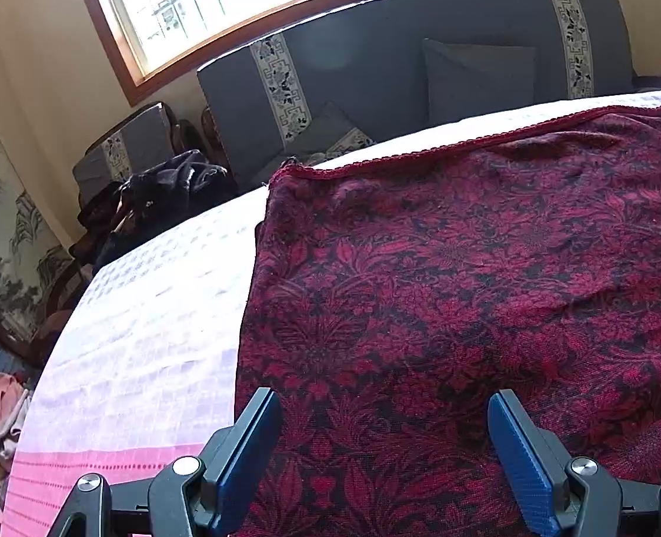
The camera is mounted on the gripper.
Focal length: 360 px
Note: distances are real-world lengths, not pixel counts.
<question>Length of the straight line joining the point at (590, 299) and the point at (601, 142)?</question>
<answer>Estimated: 130 mm.</answer>
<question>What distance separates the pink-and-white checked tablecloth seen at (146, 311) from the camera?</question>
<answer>Looks like 344 mm.</answer>
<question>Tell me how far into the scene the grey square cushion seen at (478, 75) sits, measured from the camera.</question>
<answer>About 896 mm from the camera.</answer>
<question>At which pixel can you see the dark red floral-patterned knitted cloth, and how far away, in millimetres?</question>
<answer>(529, 311), 121 mm</answer>
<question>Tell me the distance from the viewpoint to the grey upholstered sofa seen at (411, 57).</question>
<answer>That's 984 mm.</answer>
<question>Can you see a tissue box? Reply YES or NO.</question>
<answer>NO</answer>
